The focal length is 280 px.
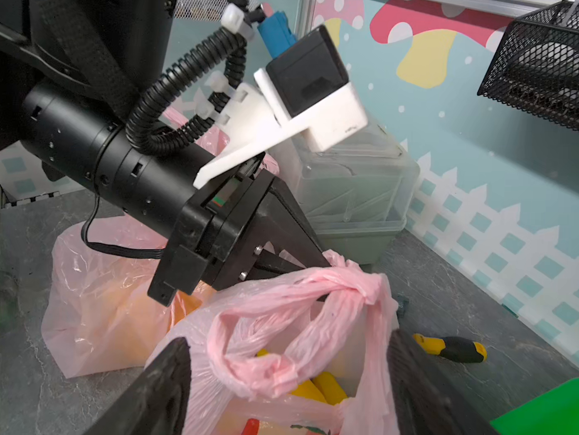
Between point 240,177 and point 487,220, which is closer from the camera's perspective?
point 240,177

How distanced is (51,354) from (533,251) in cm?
76.2

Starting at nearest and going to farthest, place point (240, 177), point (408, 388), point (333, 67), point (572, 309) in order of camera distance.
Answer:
point (408, 388)
point (333, 67)
point (240, 177)
point (572, 309)

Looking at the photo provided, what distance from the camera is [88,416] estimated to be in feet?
1.07

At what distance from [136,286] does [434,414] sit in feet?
1.02

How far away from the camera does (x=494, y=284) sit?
586 mm

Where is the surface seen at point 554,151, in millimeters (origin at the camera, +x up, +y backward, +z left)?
(101, -453, -430)

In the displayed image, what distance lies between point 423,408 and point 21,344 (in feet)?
1.61

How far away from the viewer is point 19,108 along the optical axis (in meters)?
0.15

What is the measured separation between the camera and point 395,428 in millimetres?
147

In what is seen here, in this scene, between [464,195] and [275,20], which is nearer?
[275,20]

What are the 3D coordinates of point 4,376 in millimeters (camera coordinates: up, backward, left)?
(-177, -340, 342)

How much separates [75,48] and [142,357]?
0.35 meters

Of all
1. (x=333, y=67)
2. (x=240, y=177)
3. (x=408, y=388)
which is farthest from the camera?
(x=240, y=177)

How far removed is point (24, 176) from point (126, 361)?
19.28 inches

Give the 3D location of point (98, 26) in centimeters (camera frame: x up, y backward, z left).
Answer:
(7.9, -11.8, 8.5)

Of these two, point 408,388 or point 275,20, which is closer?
point 408,388

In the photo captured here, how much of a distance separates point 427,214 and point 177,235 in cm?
64.5

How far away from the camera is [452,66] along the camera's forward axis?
1.731ft

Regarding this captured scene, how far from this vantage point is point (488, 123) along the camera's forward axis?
51.1 cm

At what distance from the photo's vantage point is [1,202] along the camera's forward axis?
536 millimetres

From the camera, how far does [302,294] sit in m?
0.14

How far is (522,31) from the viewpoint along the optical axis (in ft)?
0.99
